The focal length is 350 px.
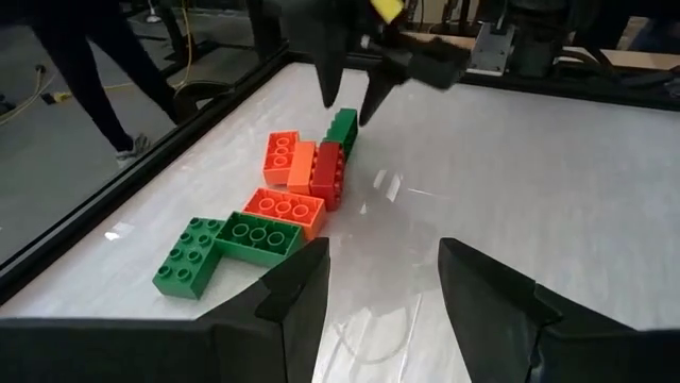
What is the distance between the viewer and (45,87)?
8.237 feet

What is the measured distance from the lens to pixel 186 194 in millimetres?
347

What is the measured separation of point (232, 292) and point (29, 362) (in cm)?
23.7

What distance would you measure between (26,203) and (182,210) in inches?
74.95

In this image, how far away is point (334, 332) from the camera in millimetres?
235

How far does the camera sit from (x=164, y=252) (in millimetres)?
295

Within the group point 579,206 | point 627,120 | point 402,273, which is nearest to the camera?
point 402,273

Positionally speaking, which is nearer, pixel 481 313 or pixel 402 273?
pixel 481 313

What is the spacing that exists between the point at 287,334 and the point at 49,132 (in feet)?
9.038

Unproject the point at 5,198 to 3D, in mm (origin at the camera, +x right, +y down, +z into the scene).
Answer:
(-1662, 20, 1680)

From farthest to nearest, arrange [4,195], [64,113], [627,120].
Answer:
[64,113] > [4,195] > [627,120]

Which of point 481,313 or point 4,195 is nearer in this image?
point 481,313

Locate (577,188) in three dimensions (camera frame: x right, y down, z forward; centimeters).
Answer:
(22.0, -0.5, 31.9)

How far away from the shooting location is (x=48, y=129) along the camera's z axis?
2136 mm

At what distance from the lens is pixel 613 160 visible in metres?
0.344

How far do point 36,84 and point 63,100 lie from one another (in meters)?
0.387

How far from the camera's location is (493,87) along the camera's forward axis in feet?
1.530

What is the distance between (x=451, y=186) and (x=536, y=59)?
0.800 ft

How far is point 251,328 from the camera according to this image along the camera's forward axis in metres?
0.056

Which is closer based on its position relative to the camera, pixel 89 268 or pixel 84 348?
pixel 84 348

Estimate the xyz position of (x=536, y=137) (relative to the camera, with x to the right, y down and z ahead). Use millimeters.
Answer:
(215, -63, 380)

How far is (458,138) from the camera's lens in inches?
15.17

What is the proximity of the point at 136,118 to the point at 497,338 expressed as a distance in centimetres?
253.6
